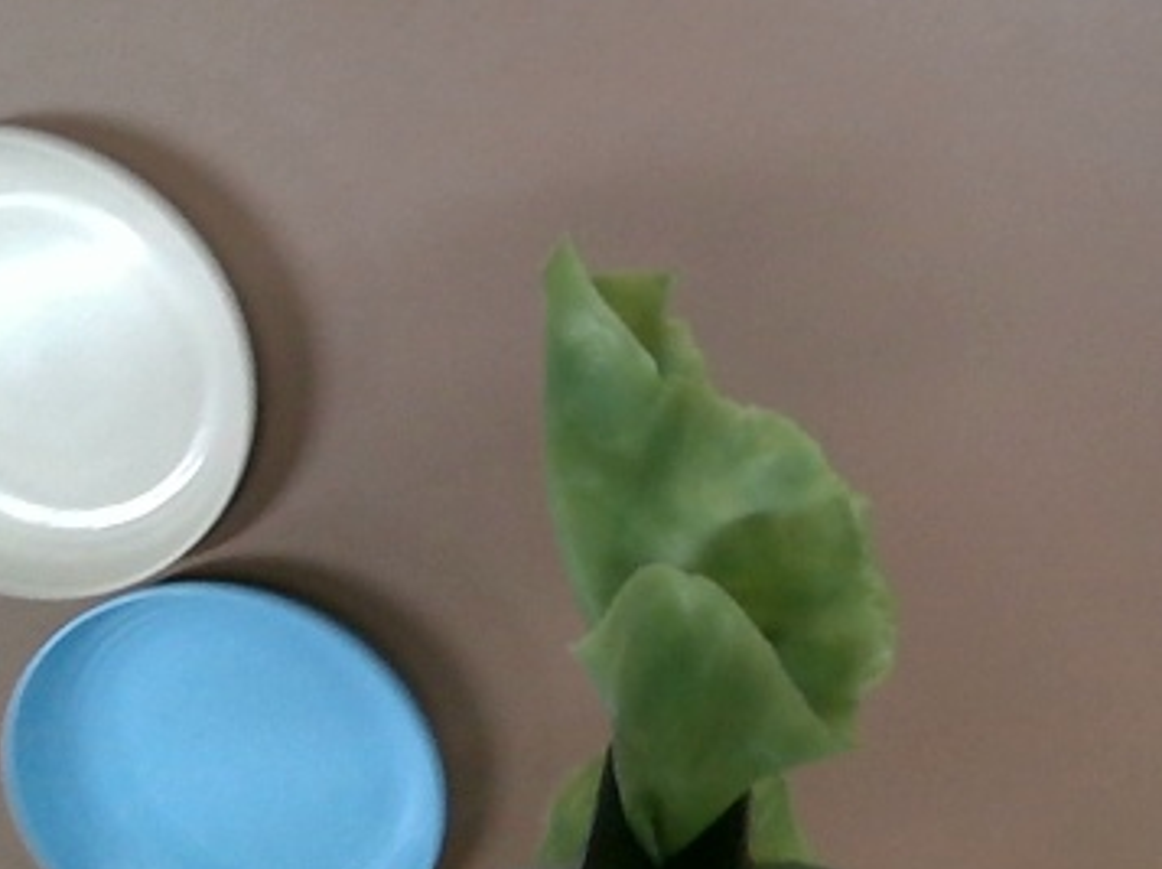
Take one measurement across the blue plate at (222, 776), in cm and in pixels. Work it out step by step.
Actual size ≈ 18.9 cm
Edges: (14, 812), (424, 721)
Size in the image = √((424 - 14)² + (812 - 721)²) = 420 px
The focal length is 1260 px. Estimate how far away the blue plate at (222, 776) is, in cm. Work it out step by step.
Depth = focal length × actual size / size in the image = 1260 × 18.9 / 420 = 56.7 cm
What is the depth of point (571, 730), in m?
0.56
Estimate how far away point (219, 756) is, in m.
0.56
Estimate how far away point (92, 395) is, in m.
0.52
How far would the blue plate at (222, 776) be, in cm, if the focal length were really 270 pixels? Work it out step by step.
Depth = focal length × actual size / size in the image = 270 × 18.9 / 420 = 12.2 cm
